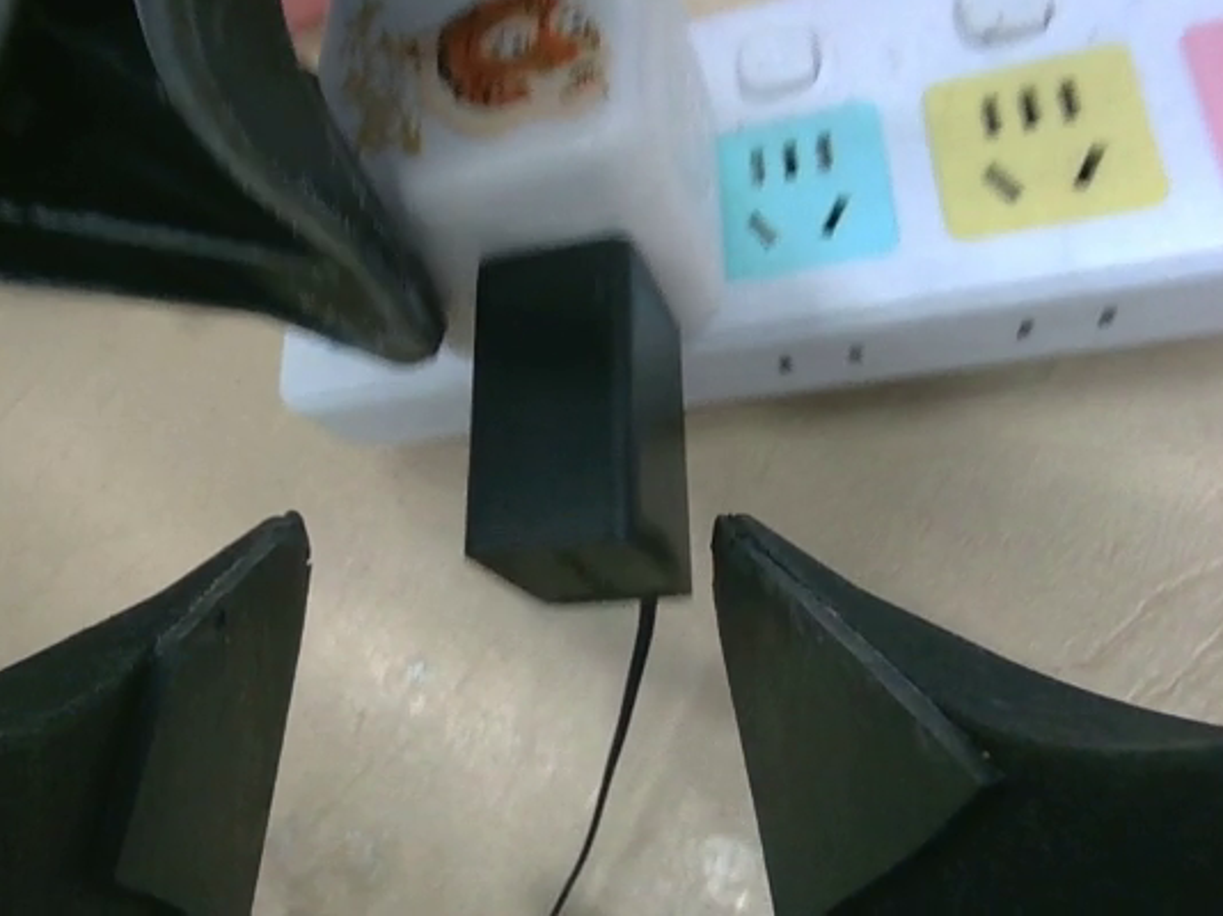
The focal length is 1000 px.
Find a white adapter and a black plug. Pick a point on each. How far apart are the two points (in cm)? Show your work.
White adapter: at (514, 85), depth ≈ 14.3 cm
Black plug: at (573, 520), depth ≈ 13.0 cm
Difference across the image ≈ 6.1 cm
Depth difference = 14.3 − 13.0 = 1.3 cm
Straight-line distance = √(difference across the image² + depth difference²) = √(6.1² + 1.3²) = 6.2 cm
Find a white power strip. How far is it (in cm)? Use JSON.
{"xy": [1201, 177], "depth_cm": 16.0}
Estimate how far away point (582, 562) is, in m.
0.134
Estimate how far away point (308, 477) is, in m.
0.259
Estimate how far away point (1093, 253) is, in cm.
16.1
